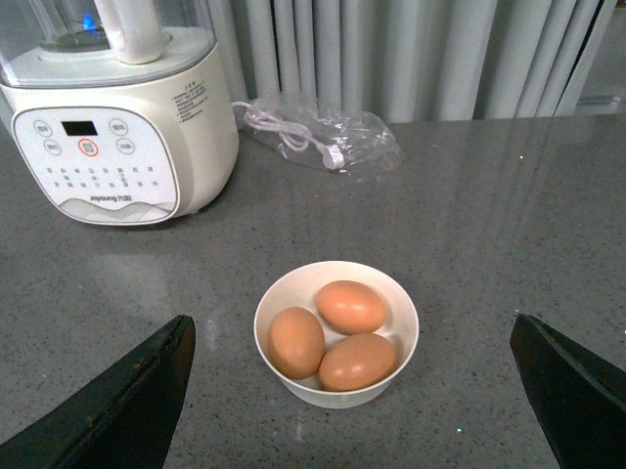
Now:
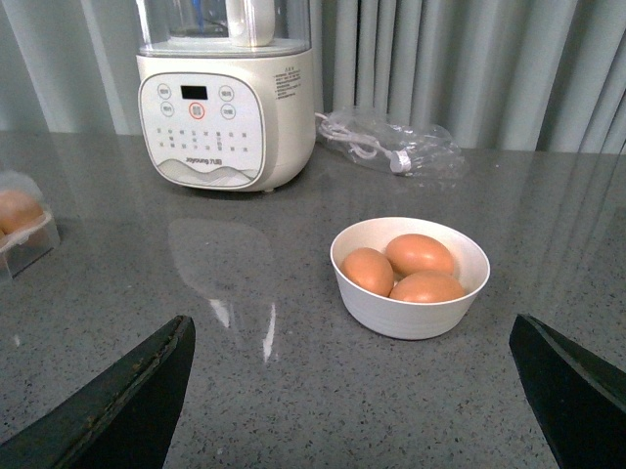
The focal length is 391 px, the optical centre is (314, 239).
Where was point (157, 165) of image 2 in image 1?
[59, 205]
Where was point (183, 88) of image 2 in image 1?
[65, 124]
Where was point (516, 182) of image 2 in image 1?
[453, 167]
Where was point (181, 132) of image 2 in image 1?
[76, 170]
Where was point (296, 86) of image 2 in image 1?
[202, 101]
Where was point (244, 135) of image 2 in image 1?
[149, 169]
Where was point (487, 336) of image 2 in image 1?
[421, 388]
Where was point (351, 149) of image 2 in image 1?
[281, 143]
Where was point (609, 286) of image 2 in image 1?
[537, 302]
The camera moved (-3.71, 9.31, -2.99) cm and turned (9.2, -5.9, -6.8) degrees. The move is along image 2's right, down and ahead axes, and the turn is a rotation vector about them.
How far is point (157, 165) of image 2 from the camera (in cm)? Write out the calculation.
Match in image 1: (59, 205)
Lens distortion: small
Without the rotation = (59, 205) rotated by (-9.2, 5.9, 6.8) degrees = (116, 242)
Disparity in y = 242 - 165 = 77 px
Pixels from centre = 242 - 239 = 3 px
Depth = (focal length × move down - pixels from centre × move ahead) / disparity = (391 × 9.31 - 3 × (-2.99)) / 77 = (3640.21 - (-8.97)) / 77 = 3649.18 / 77 = 47.4 cm
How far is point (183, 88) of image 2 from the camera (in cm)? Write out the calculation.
Match in image 1: (65, 124)
Lens distortion: small
Without the rotation = (65, 124) rotated by (-9.2, 5.9, 6.8) degrees = (136, 170)
Disparity in y = 170 - 88 = 82 px
Pixels from centre = 170 - 239 = -69 px
Depth = (focal length × move down - pixels from centre × move ahead) / disparity = (391 × 9.31 - (-69) × (-2.99)) / 82 = (3640.21 - 206.31) / 82 = 3433.9 / 82 = 41.9 cm
